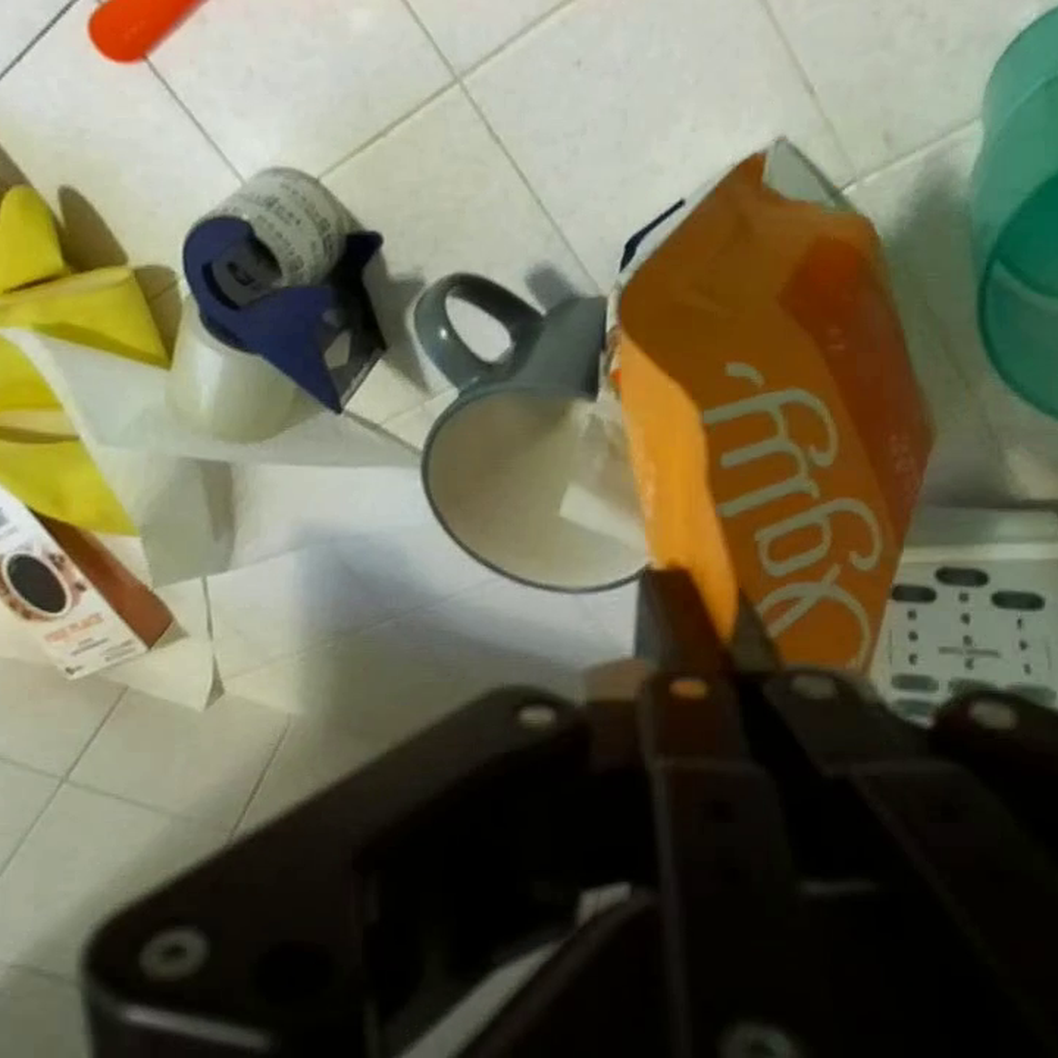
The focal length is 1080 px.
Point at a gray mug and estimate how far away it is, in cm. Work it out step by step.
Position in the image: (510, 468)
Endpoints: (499, 286), (545, 588)
Size in the image = √((545 - 499)² + (588 - 286)²) = 305 px
Physical size ≈ 12.0 cm
Distance from the camera = focal length × physical size / size in the image = 1080 × 12.0 / 305 = 42.5 cm
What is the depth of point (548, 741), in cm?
11.5
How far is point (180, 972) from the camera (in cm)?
8.3
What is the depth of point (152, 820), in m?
0.64
